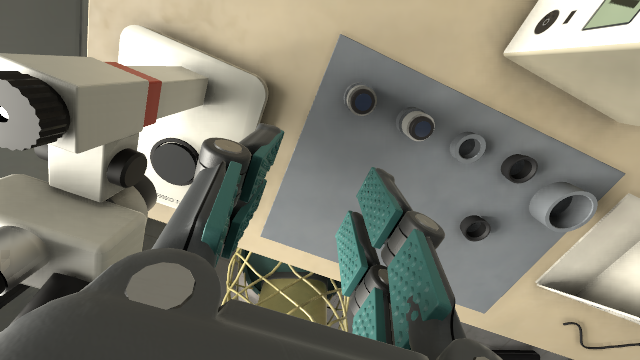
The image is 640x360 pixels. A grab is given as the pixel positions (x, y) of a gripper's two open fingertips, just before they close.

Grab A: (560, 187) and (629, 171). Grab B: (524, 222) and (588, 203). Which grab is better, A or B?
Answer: B

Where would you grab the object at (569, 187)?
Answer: [[533, 226], [581, 179]]

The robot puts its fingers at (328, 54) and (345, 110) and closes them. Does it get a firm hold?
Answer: No

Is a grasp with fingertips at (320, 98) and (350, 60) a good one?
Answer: No

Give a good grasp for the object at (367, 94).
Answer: [[345, 117], [373, 79]]

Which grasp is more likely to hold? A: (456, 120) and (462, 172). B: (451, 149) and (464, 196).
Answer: A

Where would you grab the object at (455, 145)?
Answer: [[450, 165], [480, 125]]

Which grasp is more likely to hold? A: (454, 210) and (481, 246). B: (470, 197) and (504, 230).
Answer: A

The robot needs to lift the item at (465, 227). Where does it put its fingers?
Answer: [[455, 237], [489, 213]]

